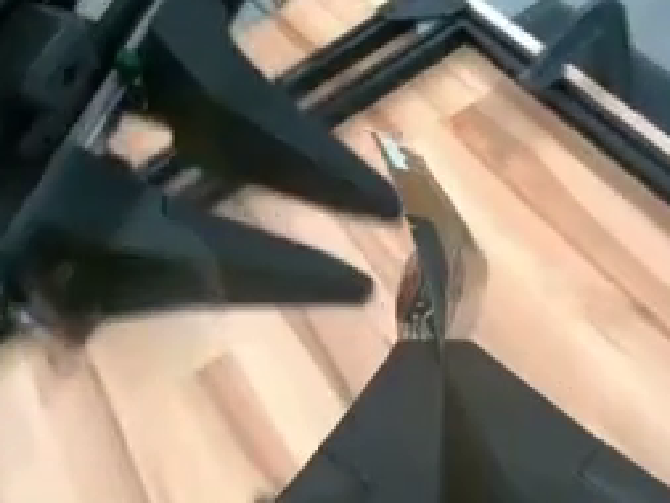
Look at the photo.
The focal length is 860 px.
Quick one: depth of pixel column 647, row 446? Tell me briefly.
Maybe 473 mm.
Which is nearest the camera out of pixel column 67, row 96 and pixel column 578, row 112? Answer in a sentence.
It looks like pixel column 67, row 96 is nearer.
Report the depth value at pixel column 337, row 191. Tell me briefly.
Roughly 216 mm.
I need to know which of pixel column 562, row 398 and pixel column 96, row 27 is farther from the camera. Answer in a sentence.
Pixel column 562, row 398 is further.
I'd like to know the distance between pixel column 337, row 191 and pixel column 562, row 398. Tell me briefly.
About 334 mm apart.
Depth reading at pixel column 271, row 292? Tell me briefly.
Roughly 206 mm.
